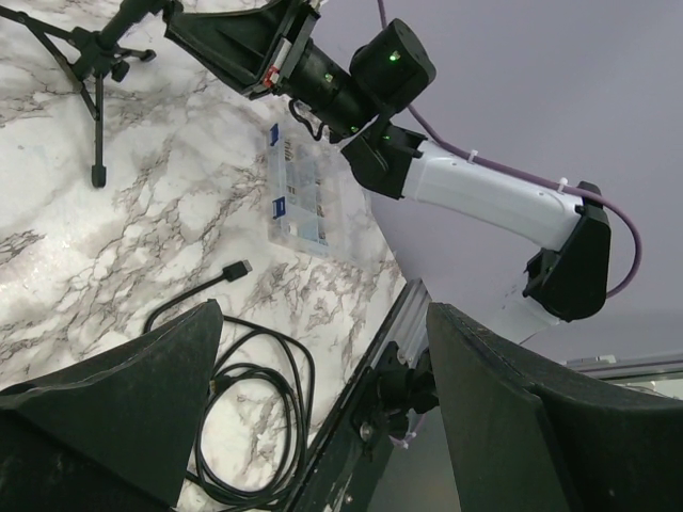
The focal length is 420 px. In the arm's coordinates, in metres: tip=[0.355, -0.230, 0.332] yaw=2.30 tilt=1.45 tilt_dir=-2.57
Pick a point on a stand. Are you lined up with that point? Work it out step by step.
Stand: at (102, 58)
Where the gripper would land if it went straight down: (21, 405)
Error right in the image ≈ -0.048 m (measured parallel to the ground, though from here the point appears right of the landing spot)
Error up in the image ≈ 0.311 m
Image right, in the arm's axes = (cos(yaw), sin(yaw)) = (cos(2.30), sin(2.30)) = (-0.666, 0.746)
Image up, in the arm's axes = (-sin(yaw), cos(yaw)) = (-0.746, -0.666)
Move = error right · image right + error up · image up = -0.048 · (-0.666, 0.746) + 0.311 · (-0.746, -0.666) = (-0.200, -0.243) m
Goal = tip + move = (0.355, -0.230) + (-0.200, -0.243) = (0.155, -0.473) m
Length of the move = √((-0.200)² + (-0.243)²) = 0.315 m
Lined up (within 0.02 m)? 0.315 ≥ 0.02, so no
